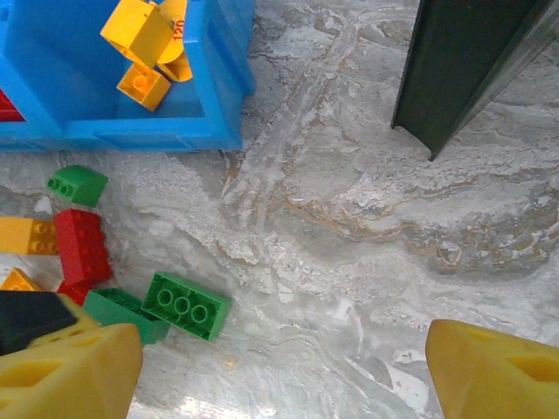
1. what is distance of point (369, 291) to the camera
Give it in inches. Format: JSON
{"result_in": 10.1}
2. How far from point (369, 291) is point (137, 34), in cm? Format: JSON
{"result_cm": 26.4}
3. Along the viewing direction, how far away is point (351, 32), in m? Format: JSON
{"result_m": 0.293}
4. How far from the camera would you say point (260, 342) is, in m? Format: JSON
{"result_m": 0.268}
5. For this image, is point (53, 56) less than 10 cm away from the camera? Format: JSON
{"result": false}
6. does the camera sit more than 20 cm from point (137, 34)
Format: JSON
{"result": true}
